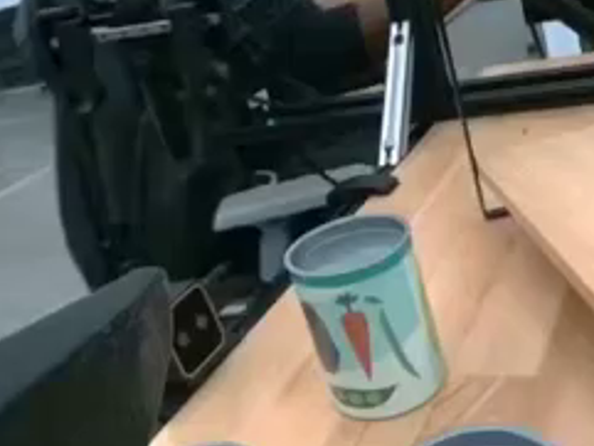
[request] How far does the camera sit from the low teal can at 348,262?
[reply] 15.4 inches
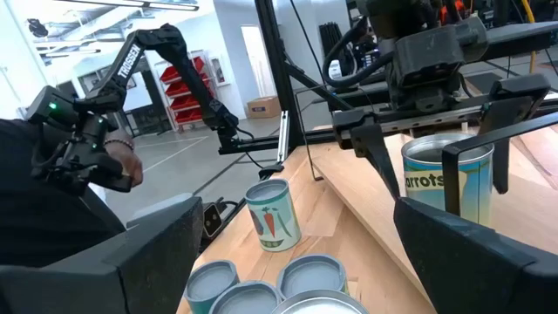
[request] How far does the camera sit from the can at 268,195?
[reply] 15.3 inches
